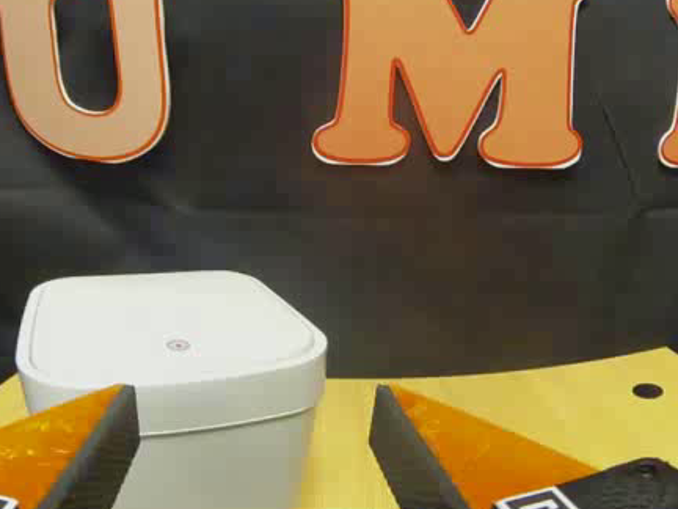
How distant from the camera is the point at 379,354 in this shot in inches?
30.81

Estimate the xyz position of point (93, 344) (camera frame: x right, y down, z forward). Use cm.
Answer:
(-16.6, 7.9, 31.9)

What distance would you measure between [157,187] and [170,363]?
40.5cm

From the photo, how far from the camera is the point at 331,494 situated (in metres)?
0.537

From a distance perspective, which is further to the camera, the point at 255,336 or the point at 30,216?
the point at 30,216

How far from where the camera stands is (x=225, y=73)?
567 millimetres

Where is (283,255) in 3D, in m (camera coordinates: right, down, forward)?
(-0.075, 0.002, 0.690)

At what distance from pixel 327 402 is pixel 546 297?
378 mm

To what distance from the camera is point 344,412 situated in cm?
71.6

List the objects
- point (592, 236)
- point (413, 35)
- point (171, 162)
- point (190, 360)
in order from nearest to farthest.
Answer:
point (190, 360) → point (413, 35) → point (171, 162) → point (592, 236)

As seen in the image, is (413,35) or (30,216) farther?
(30,216)

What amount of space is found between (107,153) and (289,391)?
1.528ft

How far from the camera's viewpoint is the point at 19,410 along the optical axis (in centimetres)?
61.6

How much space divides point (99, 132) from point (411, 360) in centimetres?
60.6

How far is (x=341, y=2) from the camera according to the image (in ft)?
1.762

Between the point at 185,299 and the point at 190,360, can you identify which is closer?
the point at 190,360

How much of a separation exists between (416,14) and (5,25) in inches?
22.41

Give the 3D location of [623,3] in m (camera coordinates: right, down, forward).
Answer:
(0.427, -0.361, 0.548)

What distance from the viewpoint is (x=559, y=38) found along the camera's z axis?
1.831 feet

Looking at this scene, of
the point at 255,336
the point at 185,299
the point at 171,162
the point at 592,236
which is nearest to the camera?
the point at 255,336

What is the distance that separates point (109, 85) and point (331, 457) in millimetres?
623

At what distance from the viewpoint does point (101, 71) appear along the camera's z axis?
561 mm

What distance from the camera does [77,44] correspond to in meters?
0.543
